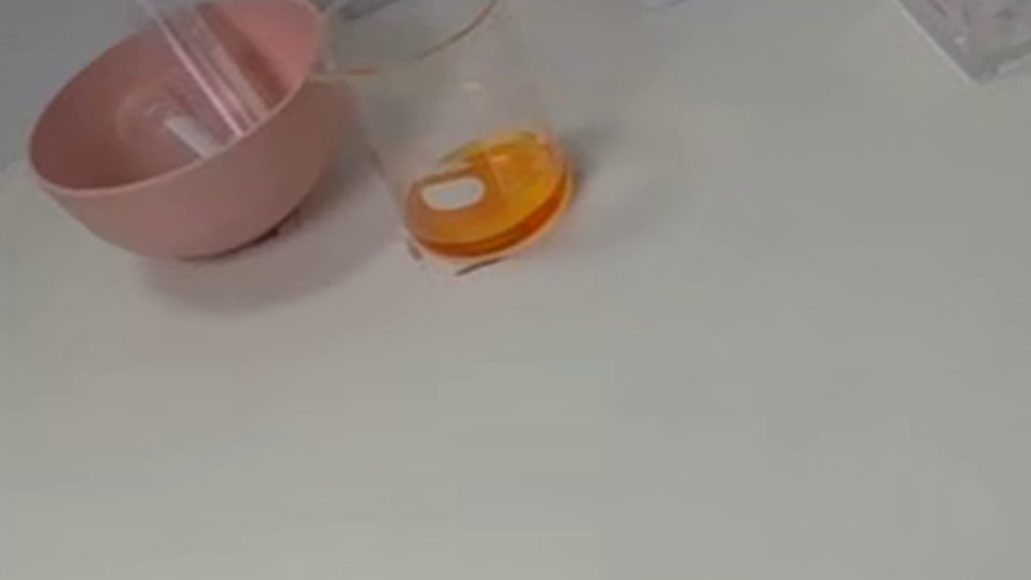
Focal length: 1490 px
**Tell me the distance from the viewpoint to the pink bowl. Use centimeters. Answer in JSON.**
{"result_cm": 63.0}

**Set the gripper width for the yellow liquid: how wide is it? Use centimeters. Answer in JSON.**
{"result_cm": 7.1}

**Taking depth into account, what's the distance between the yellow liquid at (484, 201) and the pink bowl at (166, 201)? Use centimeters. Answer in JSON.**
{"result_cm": 13.6}

